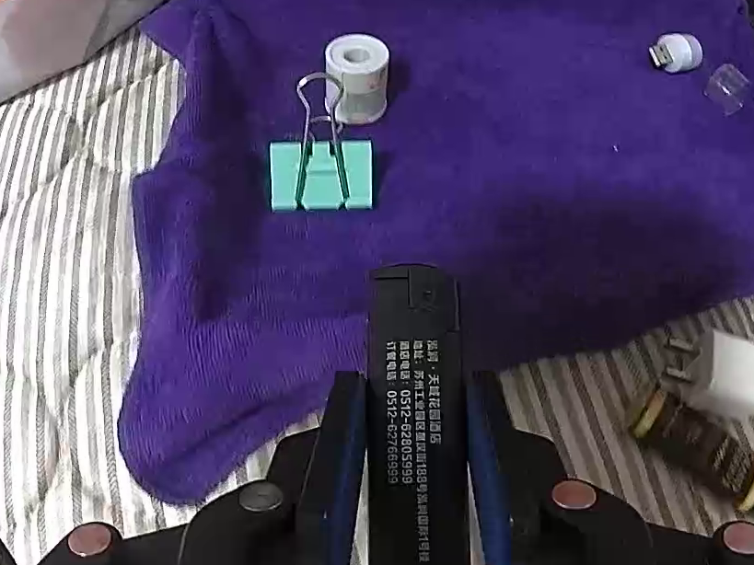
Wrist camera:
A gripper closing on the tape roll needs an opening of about 2.7 cm.
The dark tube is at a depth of 18.0 cm.
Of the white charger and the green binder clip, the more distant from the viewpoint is the green binder clip.
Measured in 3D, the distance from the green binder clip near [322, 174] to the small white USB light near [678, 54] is 22.4 cm.
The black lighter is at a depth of 11.2 cm.
